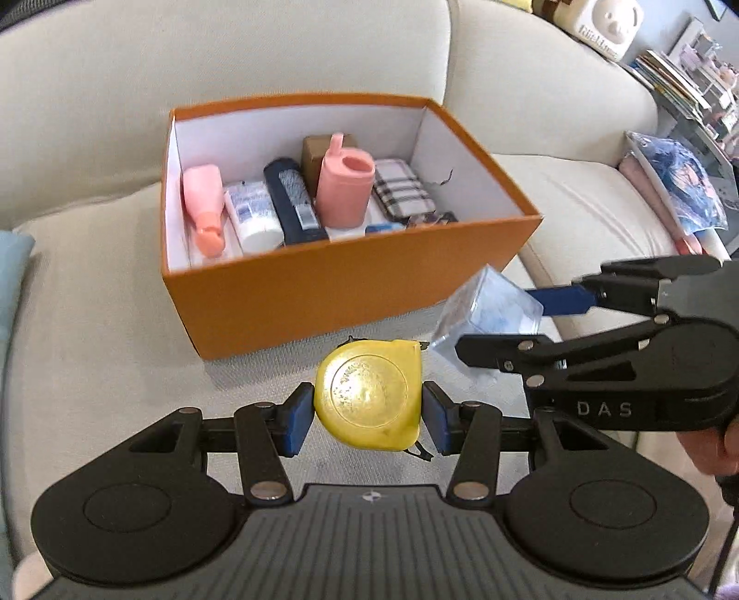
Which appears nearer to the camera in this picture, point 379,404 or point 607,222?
point 379,404

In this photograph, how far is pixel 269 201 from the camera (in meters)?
0.320

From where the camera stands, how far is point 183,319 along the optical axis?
19.4 centimetres

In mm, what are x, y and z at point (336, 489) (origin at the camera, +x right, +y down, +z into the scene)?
(-7, 36, 63)

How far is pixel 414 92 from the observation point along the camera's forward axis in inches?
15.10

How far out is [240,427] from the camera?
0.283 feet

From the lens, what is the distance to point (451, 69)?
37.1 centimetres

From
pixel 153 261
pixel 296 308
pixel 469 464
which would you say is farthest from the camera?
pixel 153 261

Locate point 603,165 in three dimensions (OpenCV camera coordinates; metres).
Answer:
(0.557, -0.357, 0.644)

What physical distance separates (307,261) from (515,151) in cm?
48.5

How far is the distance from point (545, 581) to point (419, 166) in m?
0.411

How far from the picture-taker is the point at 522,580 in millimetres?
37

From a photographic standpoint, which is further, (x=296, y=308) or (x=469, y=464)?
(x=296, y=308)

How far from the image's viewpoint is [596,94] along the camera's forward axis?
0.444 meters

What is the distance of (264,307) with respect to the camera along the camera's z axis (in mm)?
222

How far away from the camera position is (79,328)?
0.241 meters

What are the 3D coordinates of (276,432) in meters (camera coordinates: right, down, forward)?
(-0.029, 0.036, 0.096)

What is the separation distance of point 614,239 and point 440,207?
37.2cm

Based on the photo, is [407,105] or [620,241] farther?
[620,241]

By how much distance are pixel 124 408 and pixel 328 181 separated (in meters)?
0.276

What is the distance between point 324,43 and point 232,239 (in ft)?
0.835

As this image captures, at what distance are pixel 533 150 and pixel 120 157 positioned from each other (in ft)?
2.091

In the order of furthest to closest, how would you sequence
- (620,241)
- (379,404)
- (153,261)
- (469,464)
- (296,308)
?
(620,241)
(153,261)
(296,308)
(379,404)
(469,464)
